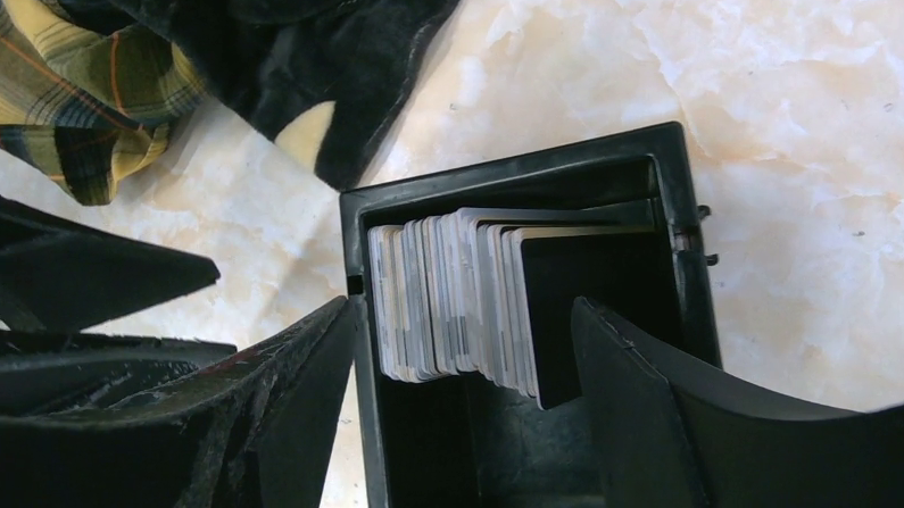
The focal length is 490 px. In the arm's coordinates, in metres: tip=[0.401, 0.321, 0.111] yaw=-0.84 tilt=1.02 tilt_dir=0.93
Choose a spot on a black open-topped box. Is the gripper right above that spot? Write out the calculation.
Black open-topped box: at (466, 448)
Spot straight below the gripper: (480, 305)
Gap right in the picture ≈ -0.029 m
Gap up in the picture ≈ -0.067 m
Picture right, in the arm's axes = (cos(yaw), sin(yaw)) = (cos(-0.84), sin(-0.84)) = (0.667, -0.745)
Picture up, in the arm's axes = (-sin(yaw), cos(yaw)) = (0.745, 0.667)
Move = gap right × picture right + gap up × picture up = -0.029 × (0.667, -0.745) + (-0.067) × (0.745, 0.667) = (-0.069, -0.023) m
Target = tip + move = (0.401, 0.321) + (-0.069, -0.023) = (0.332, 0.298) m
Distance to move = √((-0.069)² + (-0.023)²) = 0.073 m
Lined up (within 0.02 m)? 0.073 ≥ 0.02, so no
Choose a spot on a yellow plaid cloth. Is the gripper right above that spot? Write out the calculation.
Yellow plaid cloth: at (98, 84)
Spot straight below the gripper: (480, 305)
Gap right in the picture ≈ -0.206 m
Gap up in the picture ≈ 0.110 m
Picture right, in the arm's axes = (cos(yaw), sin(yaw)) = (cos(-0.84), sin(-0.84)) = (0.667, -0.745)
Picture up, in the arm's axes = (-sin(yaw), cos(yaw)) = (0.745, 0.667)
Move = gap right × picture right + gap up × picture up = -0.206 × (0.667, -0.745) + 0.110 × (0.745, 0.667) = (-0.055, 0.227) m
Target = tip + move = (0.401, 0.321) + (-0.055, 0.227) = (0.346, 0.548) m
Distance to move = √((-0.055)² + 0.227²) = 0.234 m
Lined up (within 0.02 m)? 0.234 ≥ 0.02, so no
